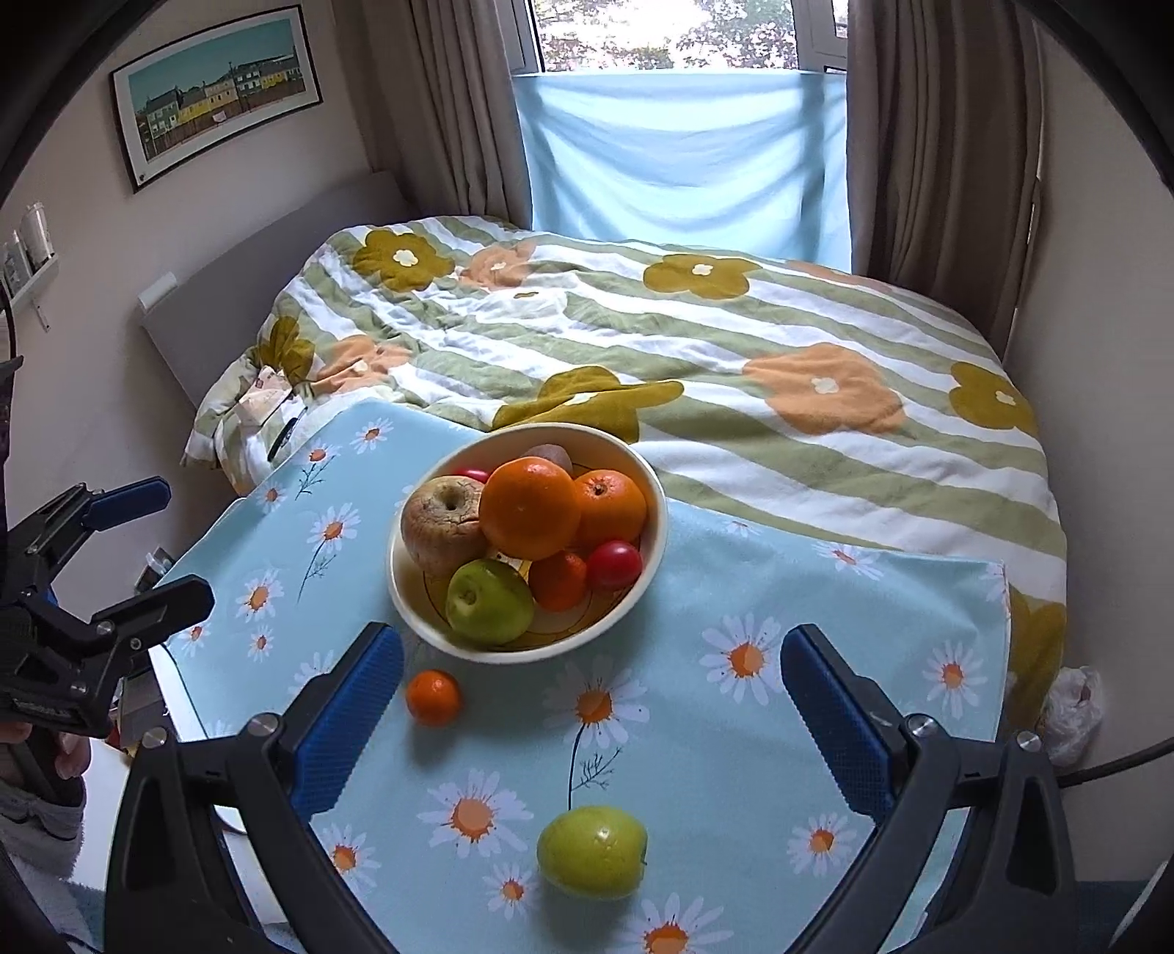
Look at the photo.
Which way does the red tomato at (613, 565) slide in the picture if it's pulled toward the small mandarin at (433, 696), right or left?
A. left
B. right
A
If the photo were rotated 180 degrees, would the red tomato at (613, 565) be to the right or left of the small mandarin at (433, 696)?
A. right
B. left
B
